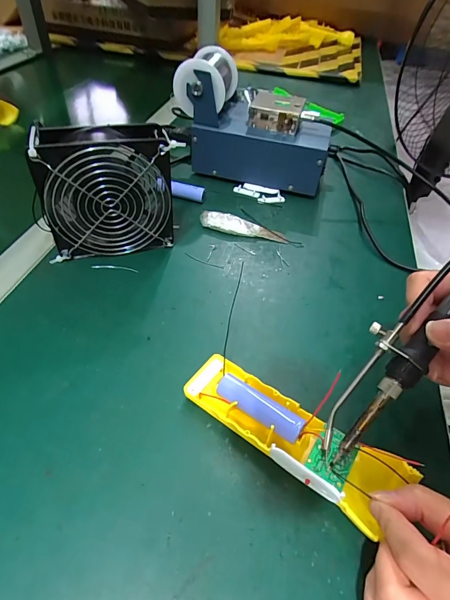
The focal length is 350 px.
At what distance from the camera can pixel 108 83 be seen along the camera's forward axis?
3.192ft

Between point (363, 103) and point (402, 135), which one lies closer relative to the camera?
point (402, 135)

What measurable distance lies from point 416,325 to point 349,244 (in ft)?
0.69

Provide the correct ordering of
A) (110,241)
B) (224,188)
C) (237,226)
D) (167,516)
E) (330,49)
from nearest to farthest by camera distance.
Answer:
(167,516)
(110,241)
(237,226)
(224,188)
(330,49)

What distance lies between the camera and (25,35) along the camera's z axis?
0.84m

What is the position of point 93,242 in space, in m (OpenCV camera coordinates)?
(-0.135, -0.059, 0.362)

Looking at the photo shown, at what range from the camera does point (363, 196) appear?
1.633 ft

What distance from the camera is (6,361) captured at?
286mm

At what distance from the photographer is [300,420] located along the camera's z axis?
23.9 cm

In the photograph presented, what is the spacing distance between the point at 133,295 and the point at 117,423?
0.13 metres

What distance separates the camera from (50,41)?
886mm

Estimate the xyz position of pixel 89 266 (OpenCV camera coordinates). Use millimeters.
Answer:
(-142, -35, 368)

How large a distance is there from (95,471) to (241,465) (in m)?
0.10

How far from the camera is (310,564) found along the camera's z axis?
0.21 metres

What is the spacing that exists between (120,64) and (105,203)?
0.79m

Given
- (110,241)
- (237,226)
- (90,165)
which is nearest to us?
(90,165)

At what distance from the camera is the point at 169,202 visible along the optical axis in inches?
14.08

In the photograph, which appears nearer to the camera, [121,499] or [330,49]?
[121,499]

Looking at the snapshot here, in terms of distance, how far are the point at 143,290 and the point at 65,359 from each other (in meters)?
0.10

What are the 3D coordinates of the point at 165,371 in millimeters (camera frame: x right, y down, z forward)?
(-50, 60, 295)

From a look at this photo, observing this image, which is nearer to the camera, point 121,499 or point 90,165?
point 121,499

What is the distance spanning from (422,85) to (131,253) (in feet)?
1.78

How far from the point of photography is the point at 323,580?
8.16 inches
